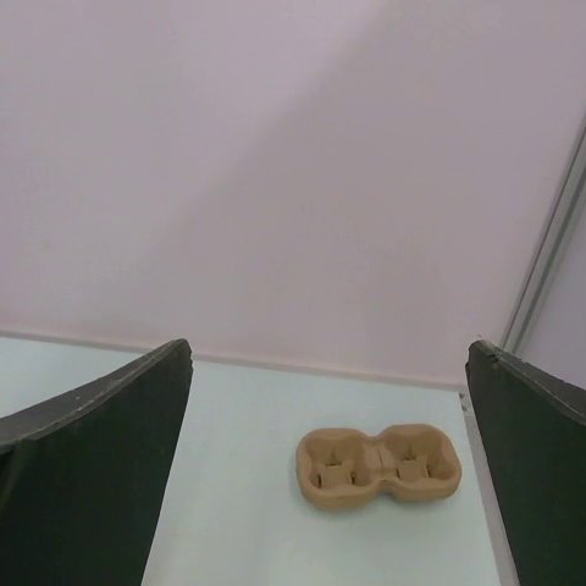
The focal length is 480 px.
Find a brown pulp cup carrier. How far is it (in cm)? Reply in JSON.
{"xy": [412, 463], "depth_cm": 66.0}
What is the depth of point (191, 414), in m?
0.724
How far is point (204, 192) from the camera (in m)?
0.691
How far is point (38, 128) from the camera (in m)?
0.655
